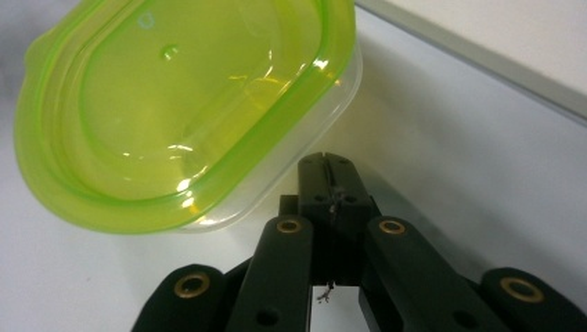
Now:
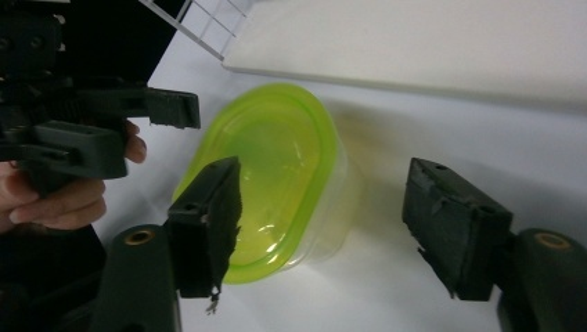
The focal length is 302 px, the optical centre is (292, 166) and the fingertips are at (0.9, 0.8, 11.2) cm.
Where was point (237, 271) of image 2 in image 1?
[108, 209]
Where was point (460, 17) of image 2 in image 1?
out of view
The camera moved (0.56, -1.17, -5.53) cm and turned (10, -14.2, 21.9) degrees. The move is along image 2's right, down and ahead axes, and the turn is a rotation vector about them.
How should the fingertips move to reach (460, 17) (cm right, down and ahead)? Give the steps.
Same point in image 1: out of view, so can't triangulate
Depth ≈ 16.0 cm
Right of the camera = (x - centre x) * depth / focal length = (460 - 292) * 16.0 / 302 = 8.9 cm
Down from the camera = (y - centre y) * depth / focal length = (17 - 166) * 16.0 / 302 = -7.9 cm
From the fingertips = (right, down, depth) - fingertips = (8.9, -7.9, 16.0) - (0.9, 0.8, 11.2) = (8.0, -8.7, 4.8) cm
If I closed now, would that point be between the fingertips? no
